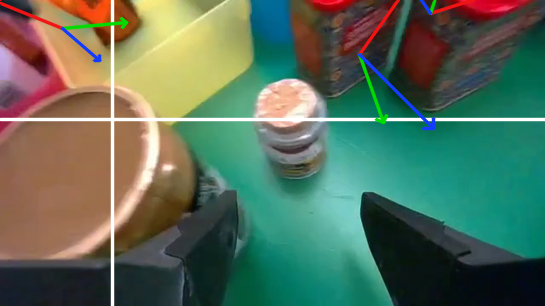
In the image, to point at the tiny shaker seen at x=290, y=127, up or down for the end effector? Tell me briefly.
The gripper should go up.
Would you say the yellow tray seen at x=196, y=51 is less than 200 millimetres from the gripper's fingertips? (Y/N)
Y
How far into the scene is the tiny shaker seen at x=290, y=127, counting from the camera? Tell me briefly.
About 131 millimetres from the camera.
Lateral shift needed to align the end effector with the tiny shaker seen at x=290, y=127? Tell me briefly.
Just about 4 millimetres to the left.
